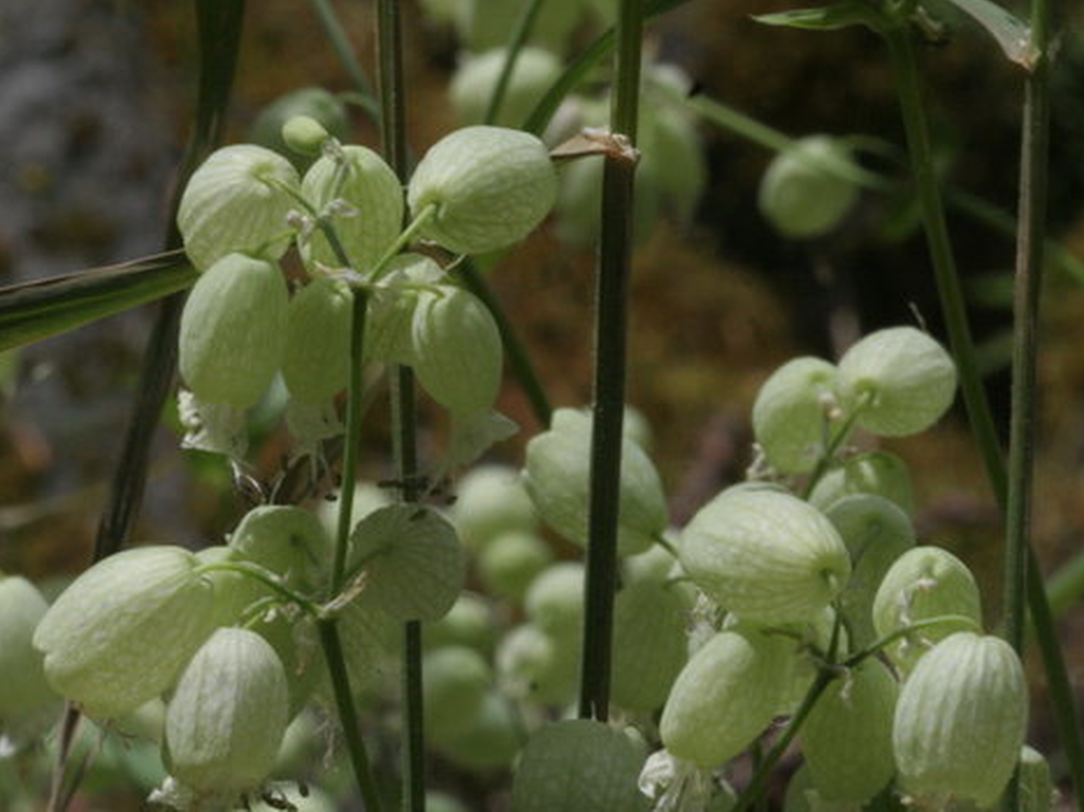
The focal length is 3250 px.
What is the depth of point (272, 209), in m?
0.264
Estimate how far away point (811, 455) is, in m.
0.319
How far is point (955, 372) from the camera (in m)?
0.310
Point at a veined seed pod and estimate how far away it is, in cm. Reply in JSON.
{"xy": [128, 627], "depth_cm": 26.0}
